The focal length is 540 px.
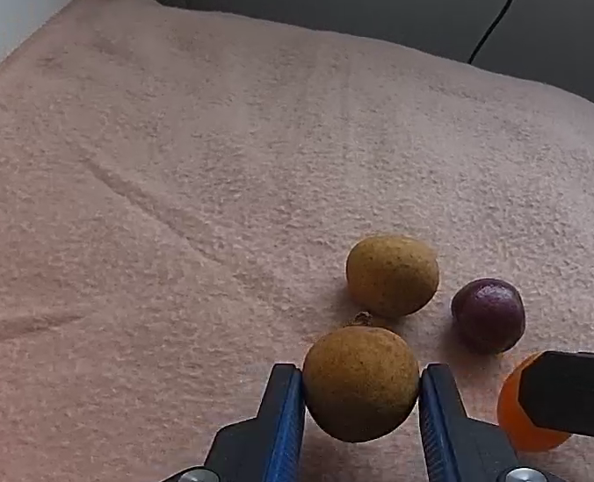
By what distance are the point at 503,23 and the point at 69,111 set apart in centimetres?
33.0

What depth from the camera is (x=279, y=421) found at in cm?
9.7

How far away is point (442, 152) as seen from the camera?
220 mm

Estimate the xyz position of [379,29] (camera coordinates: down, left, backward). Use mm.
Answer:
(-169, -62, -403)

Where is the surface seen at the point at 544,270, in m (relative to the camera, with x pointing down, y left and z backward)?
(0.011, -0.091, -0.185)

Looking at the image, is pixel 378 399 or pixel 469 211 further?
pixel 469 211

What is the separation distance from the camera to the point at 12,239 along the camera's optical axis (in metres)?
0.16

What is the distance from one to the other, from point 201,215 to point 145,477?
0.09m

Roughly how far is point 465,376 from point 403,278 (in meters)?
0.04

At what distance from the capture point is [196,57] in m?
0.24

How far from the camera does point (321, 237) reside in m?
0.18

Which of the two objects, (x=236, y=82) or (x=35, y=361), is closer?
(x=35, y=361)

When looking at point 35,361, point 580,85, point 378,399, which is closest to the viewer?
point 378,399

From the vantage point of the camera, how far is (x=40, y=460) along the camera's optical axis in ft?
0.38

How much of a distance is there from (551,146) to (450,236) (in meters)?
0.09

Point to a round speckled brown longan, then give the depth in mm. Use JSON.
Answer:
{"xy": [360, 383], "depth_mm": 107}

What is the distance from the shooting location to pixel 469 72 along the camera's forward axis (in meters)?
0.27

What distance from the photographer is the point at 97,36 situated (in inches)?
9.52
